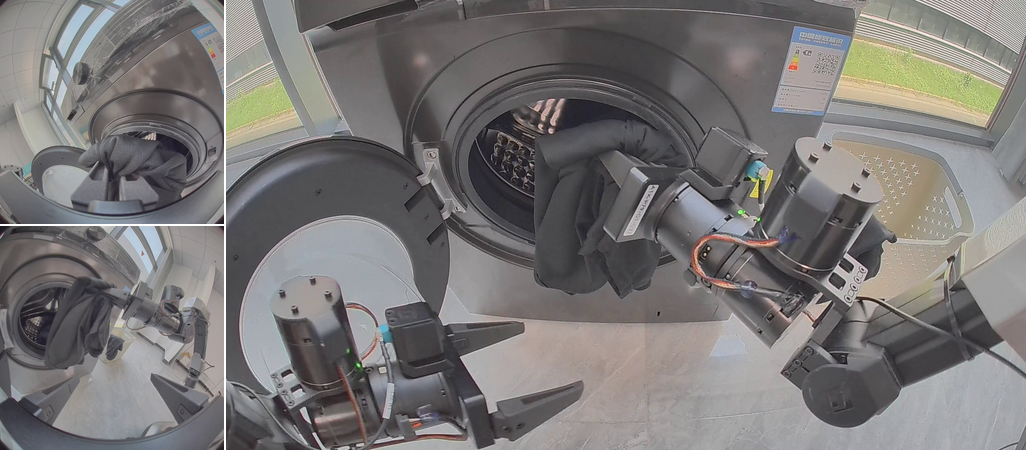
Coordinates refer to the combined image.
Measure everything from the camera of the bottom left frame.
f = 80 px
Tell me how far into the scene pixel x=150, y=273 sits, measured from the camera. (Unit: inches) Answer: 56.8 in
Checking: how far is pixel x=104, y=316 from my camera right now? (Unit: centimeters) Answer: 16.3 cm
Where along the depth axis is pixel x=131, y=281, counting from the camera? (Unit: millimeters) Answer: 299 mm
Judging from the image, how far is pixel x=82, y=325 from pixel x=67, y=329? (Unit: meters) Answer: 0.036 m
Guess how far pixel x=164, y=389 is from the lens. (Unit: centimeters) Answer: 6.1 cm
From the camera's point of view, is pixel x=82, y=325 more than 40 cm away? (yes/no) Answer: no
